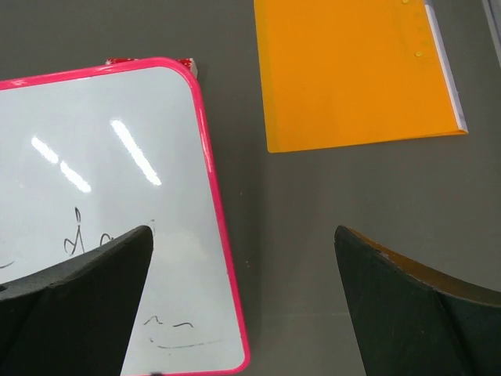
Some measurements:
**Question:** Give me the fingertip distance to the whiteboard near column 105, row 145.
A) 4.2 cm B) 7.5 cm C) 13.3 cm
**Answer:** C) 13.3 cm

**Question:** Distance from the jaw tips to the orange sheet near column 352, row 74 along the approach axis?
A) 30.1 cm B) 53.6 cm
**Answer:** A) 30.1 cm

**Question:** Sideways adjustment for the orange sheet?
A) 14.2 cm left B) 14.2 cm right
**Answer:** B) 14.2 cm right

